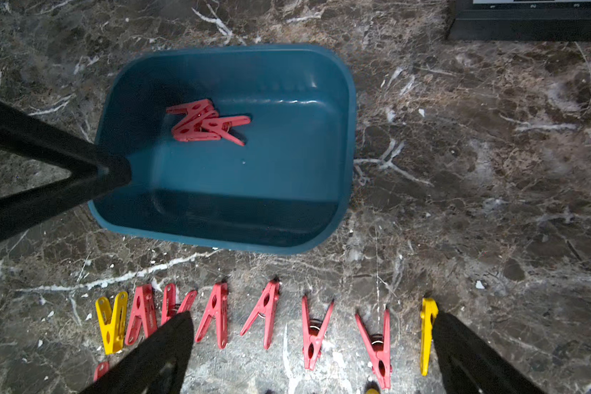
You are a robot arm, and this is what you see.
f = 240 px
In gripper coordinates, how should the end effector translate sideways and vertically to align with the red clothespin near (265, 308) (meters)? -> Left by 0.044 m, down by 0.111 m.
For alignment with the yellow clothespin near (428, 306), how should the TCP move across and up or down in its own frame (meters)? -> Right by 0.098 m, down by 0.089 m.
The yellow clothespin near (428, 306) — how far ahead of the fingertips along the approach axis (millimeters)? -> 78 mm.
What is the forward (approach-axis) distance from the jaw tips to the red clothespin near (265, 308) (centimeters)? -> 9.3 cm.
